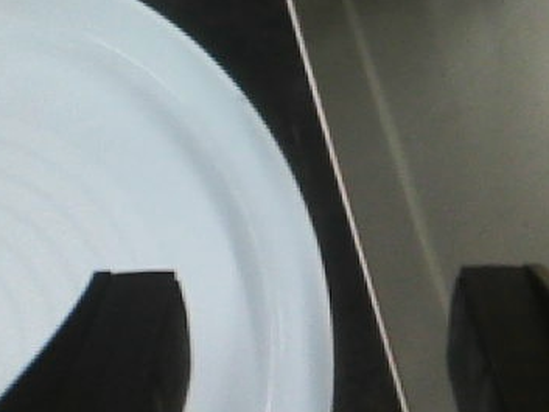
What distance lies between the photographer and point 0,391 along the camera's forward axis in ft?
0.614

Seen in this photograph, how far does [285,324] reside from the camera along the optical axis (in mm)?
180

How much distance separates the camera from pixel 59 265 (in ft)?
0.620

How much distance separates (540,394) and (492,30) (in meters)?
0.942

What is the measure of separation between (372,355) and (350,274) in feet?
0.064

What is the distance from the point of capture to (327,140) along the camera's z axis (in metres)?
0.191

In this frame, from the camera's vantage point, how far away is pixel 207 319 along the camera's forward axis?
7.42 inches

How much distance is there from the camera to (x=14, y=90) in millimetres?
191

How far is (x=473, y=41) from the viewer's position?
97.0 centimetres

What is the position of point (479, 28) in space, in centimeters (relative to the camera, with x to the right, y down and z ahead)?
(26.5, -22.8, 96.7)

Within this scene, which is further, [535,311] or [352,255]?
[352,255]

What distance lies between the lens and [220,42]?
19.3cm

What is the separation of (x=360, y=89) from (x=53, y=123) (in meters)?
0.816

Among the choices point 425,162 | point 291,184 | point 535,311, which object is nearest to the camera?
point 535,311

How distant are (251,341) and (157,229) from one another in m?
0.035

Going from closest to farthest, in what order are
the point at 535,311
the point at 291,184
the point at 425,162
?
the point at 535,311
the point at 291,184
the point at 425,162

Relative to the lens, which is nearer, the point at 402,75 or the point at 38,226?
the point at 38,226

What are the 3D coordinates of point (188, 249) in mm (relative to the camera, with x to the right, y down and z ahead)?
(-21, 10, 189)

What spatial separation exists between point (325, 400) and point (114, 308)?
7.9cm

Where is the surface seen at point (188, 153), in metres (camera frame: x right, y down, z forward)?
(-0.021, -0.013, 0.187)

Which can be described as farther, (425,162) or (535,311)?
(425,162)

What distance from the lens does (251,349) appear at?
18.6cm

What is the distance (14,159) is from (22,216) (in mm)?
14
